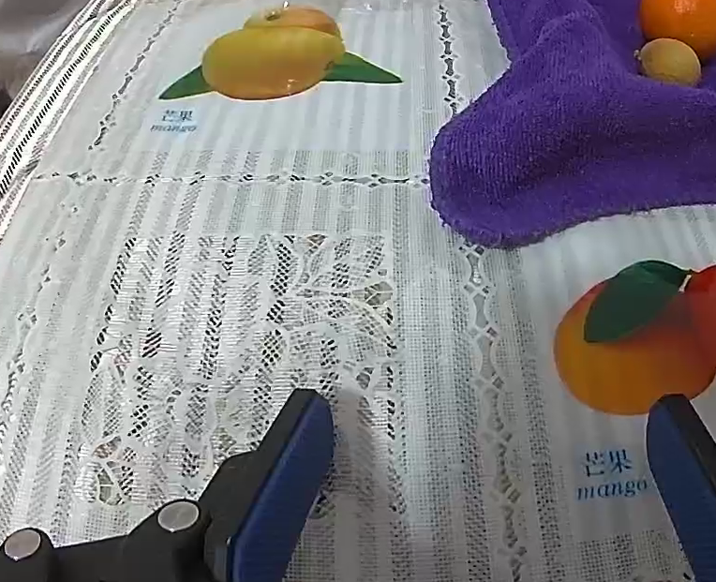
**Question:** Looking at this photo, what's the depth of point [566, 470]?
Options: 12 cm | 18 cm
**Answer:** 12 cm

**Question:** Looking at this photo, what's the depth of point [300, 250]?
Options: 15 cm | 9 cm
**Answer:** 15 cm

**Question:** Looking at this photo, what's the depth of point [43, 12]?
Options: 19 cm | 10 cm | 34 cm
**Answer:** 34 cm

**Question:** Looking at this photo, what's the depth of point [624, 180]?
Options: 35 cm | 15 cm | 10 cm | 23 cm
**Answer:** 15 cm

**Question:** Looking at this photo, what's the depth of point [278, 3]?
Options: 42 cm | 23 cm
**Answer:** 23 cm

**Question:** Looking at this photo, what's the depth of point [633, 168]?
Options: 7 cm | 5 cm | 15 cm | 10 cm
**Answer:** 15 cm

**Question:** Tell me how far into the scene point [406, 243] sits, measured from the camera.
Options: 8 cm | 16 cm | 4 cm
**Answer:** 16 cm

